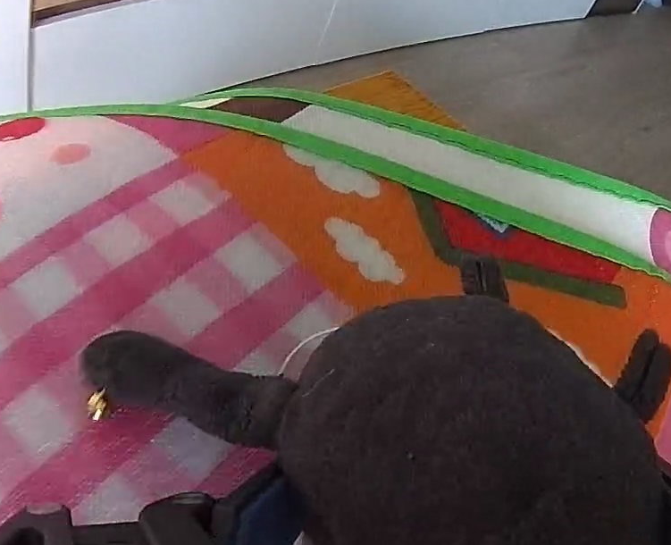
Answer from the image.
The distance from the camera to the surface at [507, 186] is 27.4 centimeters.
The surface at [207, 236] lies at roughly 20.7 centimeters from the camera.
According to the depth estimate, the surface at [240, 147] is 24.0 centimeters from the camera.
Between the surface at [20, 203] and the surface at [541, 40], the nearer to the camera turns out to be the surface at [20, 203].
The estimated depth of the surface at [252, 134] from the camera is 24.8 centimeters.
